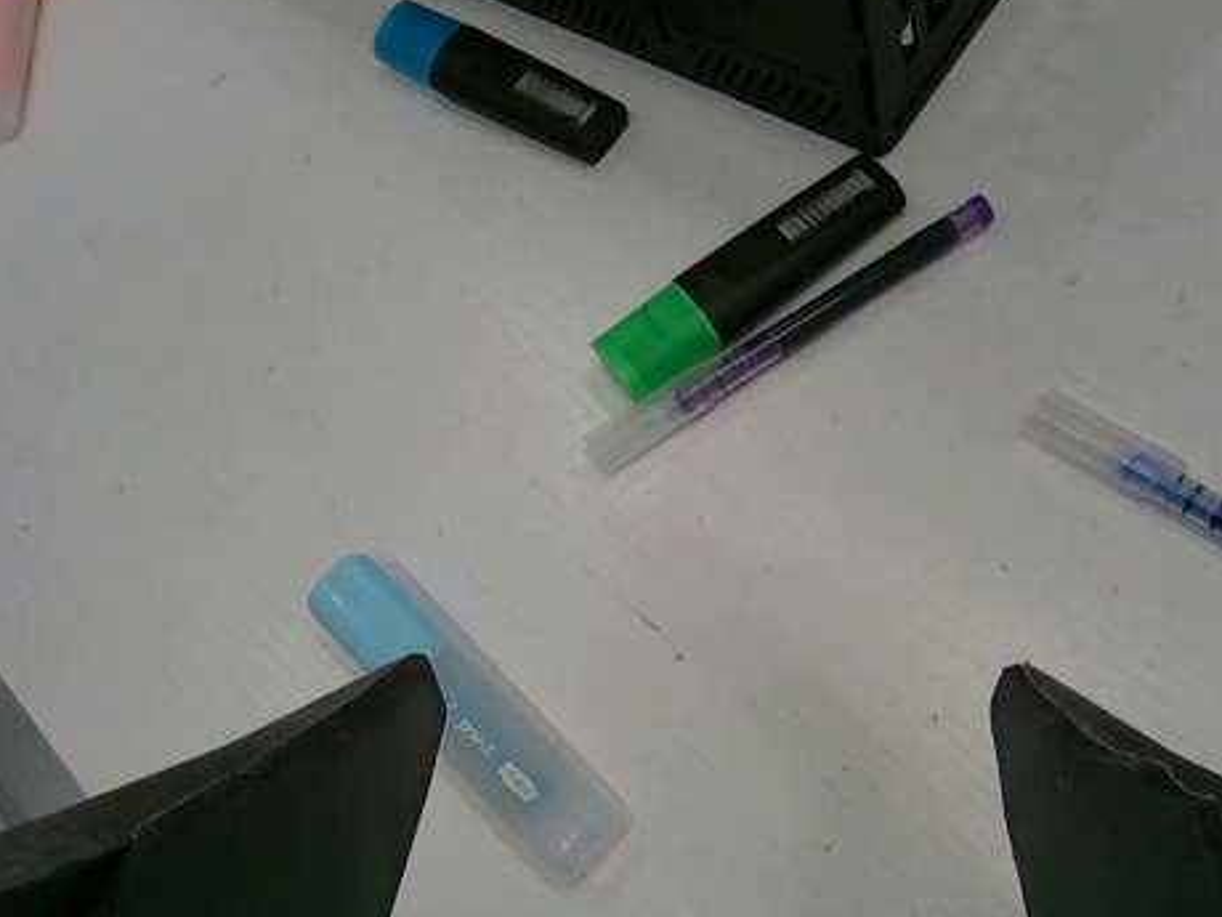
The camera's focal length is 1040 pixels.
A sideways reach starts at the blue pen located at x=1079, y=437 and ends at the green cap located at x=665, y=338. Which image direction is that, right or left?
Answer: left
Which direction, left or right in the image, do you nudge the purple pen located at x=684, y=400 to move it nearer the blue pen located at x=1079, y=437?
Answer: right
If the robot collected items in top-down order as shown in the photo, which of the green cap located at x=665, y=338 or the translucent pale blue cylindrical tube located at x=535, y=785 would be collected later?
Answer: the translucent pale blue cylindrical tube
